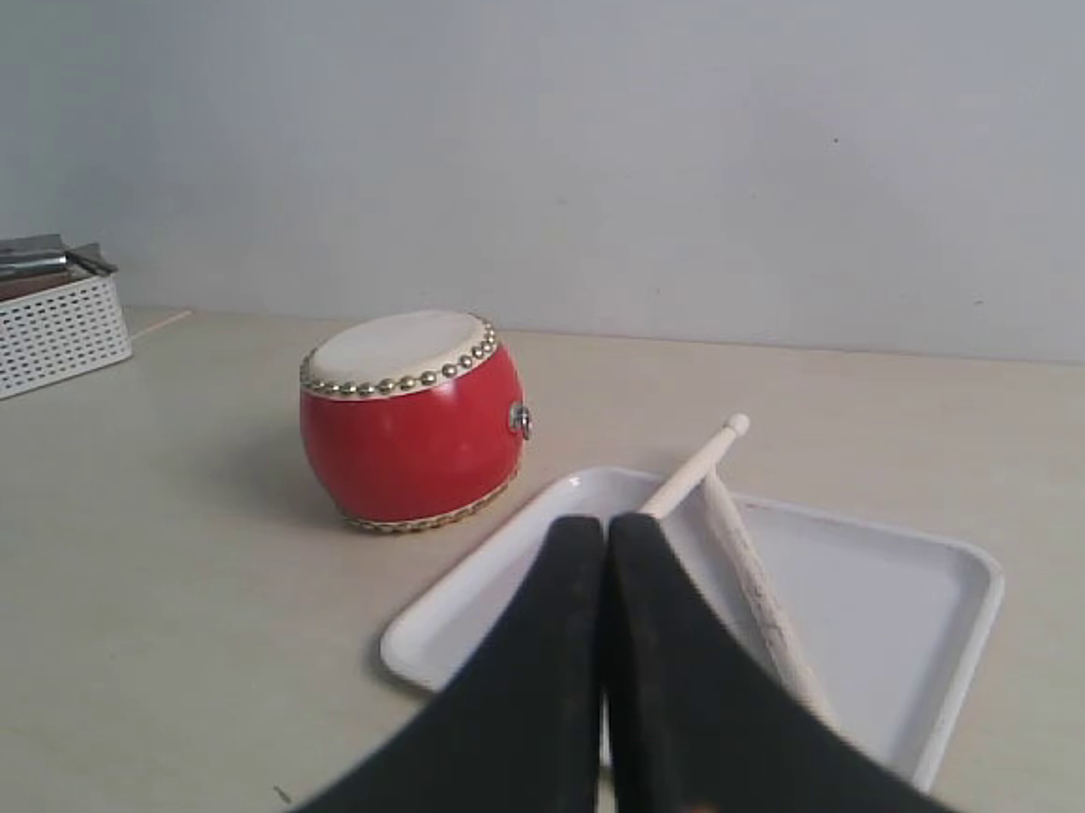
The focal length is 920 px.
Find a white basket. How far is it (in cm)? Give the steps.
Location: (59, 328)
Edges: (43, 290), (67, 376)
Span in the image = √((67 - 43)² + (376 - 290)²) = 89 px
Real span ≈ 8.7 cm
Distance from the camera = focal length × real span / span in the image = 920 × 8.7 / 89 = 89.9 cm
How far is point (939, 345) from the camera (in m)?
0.668
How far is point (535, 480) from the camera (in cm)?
59.5
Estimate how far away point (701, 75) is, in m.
0.656
